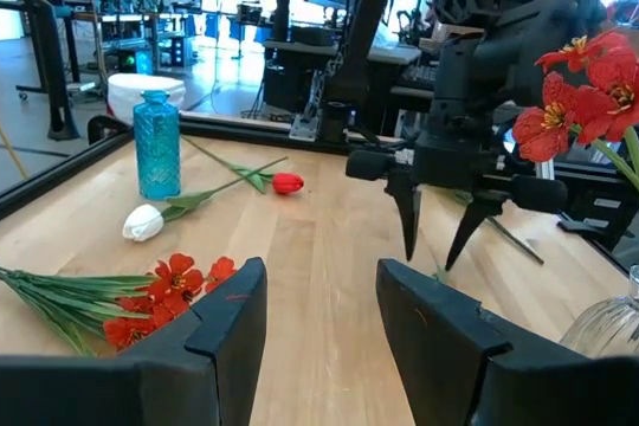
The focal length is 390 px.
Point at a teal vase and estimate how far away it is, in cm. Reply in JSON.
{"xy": [155, 114], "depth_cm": 46.8}
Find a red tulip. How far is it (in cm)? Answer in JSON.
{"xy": [286, 181], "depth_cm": 55.9}
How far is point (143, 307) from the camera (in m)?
0.28
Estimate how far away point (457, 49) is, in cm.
33.0
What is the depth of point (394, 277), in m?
0.09
